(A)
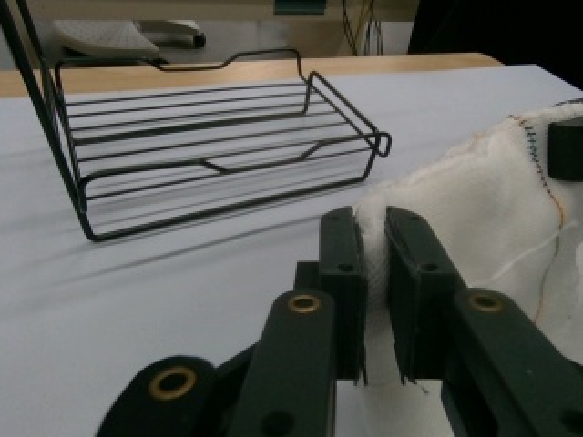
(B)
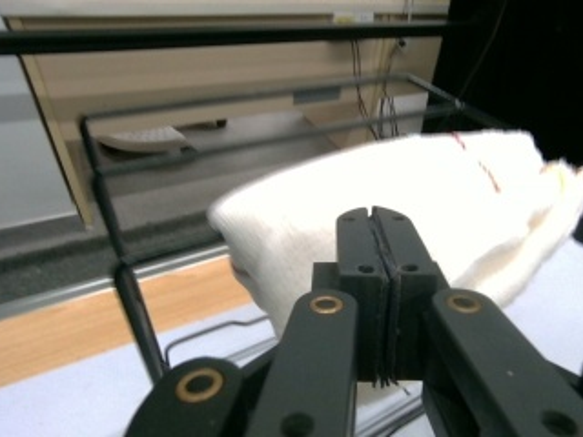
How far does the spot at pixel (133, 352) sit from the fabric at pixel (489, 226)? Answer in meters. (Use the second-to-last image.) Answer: Roughly 0.168 m
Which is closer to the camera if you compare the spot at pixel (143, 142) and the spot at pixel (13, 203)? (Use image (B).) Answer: The spot at pixel (13, 203)
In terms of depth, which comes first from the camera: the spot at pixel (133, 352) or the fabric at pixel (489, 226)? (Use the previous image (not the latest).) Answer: The fabric at pixel (489, 226)
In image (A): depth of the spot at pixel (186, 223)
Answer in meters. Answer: Roughly 0.260 m
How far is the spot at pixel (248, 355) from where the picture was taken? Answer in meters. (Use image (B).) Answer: Roughly 0.387 m
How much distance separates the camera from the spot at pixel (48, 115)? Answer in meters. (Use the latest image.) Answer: Roughly 1.201 m
